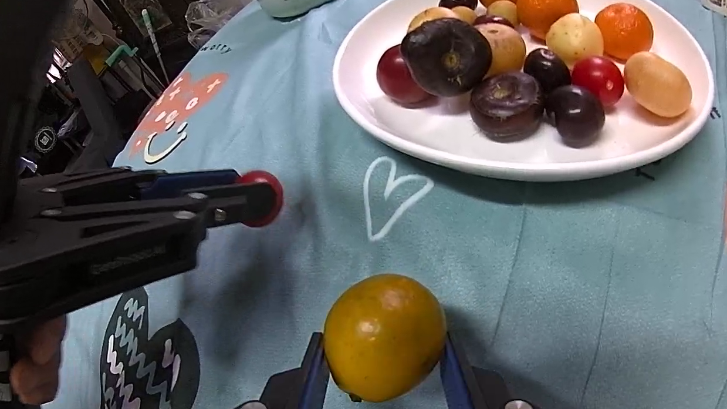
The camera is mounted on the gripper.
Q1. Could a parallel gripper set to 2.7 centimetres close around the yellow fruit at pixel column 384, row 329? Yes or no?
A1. no

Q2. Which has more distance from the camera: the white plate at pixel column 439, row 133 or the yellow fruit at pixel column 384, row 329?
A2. the white plate

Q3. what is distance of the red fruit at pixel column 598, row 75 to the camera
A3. about 15.1 centimetres

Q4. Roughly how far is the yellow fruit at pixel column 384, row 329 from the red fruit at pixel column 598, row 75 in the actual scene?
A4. about 16.9 centimetres

